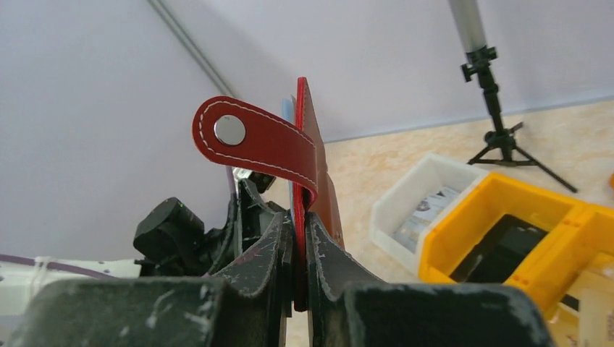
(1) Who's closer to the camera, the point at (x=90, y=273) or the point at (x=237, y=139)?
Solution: point at (x=237, y=139)
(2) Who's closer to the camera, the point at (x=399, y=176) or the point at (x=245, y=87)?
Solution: point at (x=399, y=176)
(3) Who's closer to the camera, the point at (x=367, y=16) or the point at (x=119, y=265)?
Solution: point at (x=119, y=265)
